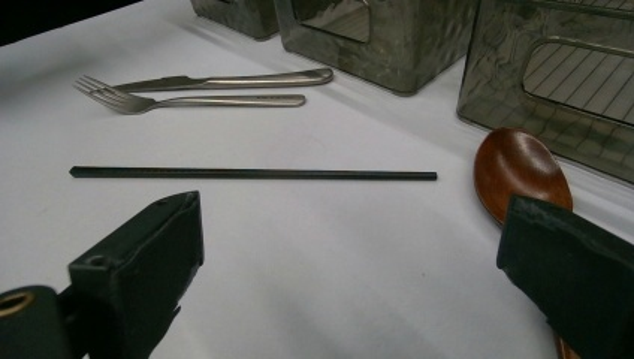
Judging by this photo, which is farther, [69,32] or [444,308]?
[69,32]

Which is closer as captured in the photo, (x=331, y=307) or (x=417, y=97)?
(x=331, y=307)

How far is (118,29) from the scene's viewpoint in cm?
42.6

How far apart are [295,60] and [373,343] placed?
247 millimetres

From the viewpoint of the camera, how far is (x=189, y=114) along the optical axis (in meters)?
0.261

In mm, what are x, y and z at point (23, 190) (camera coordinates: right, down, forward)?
(-204, 8, 224)

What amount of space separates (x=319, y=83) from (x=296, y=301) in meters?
0.177

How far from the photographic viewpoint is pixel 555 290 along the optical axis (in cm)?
7.0

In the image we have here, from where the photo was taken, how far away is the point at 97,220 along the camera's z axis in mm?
195

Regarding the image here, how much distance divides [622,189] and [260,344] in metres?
0.188

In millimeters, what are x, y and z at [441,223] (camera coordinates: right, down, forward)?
(62, 22, 160)

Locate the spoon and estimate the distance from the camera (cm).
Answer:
[519, 171], 15.7 cm

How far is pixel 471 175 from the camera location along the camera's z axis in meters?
0.179

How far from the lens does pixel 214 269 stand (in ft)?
0.528

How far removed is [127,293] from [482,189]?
157 millimetres

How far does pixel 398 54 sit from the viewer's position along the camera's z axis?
21.8 centimetres

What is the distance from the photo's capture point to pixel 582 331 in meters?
0.064
